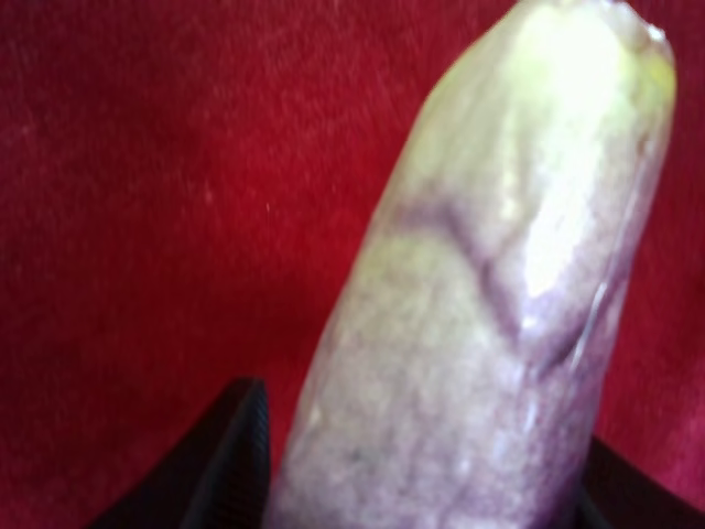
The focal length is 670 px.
I want to know how far the point at (340, 259) is from the camera. No need to be exact.
Answer: 171 millimetres
I want to know how far the point at (230, 88) is from the camera. No need to be exact.
Answer: 161 millimetres
I want to know how far the point at (245, 293) is from the camera. No need to be exact.
Answer: 174 millimetres
